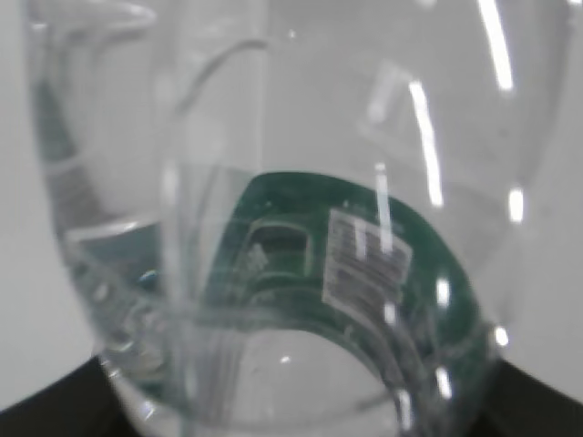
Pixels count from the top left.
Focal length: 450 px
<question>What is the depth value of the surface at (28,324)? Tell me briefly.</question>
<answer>Looking through the camera, the surface at (28,324) is about 33.9 cm away.</answer>
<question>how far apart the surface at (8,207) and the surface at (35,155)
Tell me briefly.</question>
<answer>A string stretched from the surface at (8,207) to the surface at (35,155) would measure 4.6 cm.</answer>
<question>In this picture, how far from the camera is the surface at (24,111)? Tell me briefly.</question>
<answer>From the lens, the surface at (24,111) is about 31.7 cm away.</answer>
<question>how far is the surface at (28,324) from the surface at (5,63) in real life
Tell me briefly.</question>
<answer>The Euclidean distance from the surface at (5,63) to the surface at (28,324) measures 18.9 cm.</answer>
